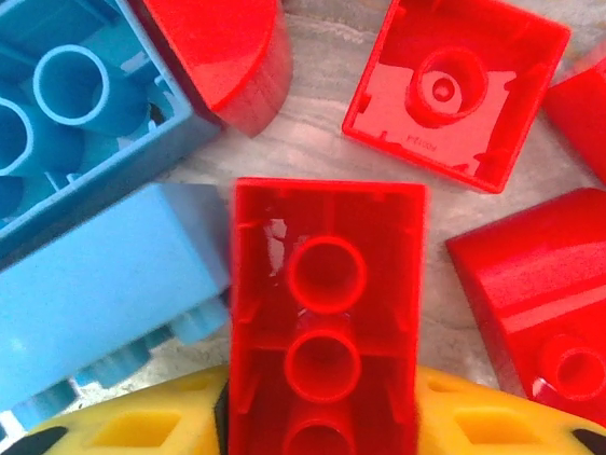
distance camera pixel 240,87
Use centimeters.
around 6.2 cm
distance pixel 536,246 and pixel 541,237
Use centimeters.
around 0.2 cm
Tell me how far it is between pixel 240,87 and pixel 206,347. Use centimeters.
around 6.0 cm
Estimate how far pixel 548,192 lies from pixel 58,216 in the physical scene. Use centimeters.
around 9.8 cm
